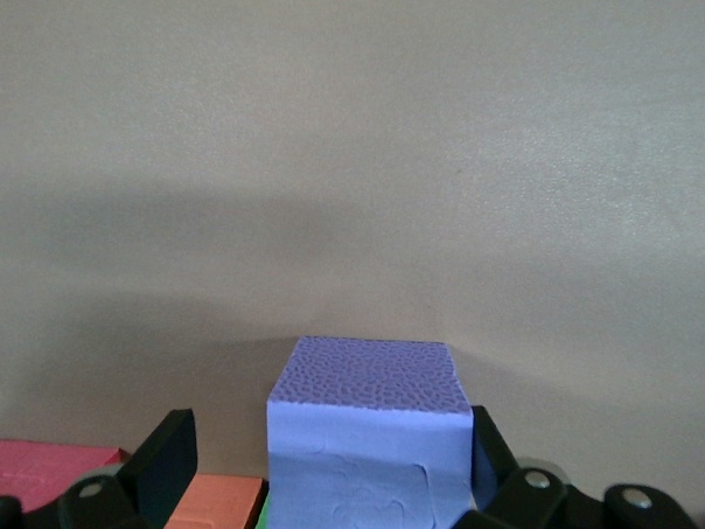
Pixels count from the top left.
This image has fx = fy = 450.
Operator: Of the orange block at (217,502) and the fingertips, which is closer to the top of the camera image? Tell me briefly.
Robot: The fingertips are closer to the top edge than the orange block at (217,502).
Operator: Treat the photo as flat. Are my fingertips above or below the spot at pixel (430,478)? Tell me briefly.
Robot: The fingertips appear above the spot at pixel (430,478) in the photo.
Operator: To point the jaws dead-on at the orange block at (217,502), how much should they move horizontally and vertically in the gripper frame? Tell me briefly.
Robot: Shift 5 cm left and 5 cm down.
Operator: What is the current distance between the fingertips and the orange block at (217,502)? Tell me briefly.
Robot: Something like 7 cm.
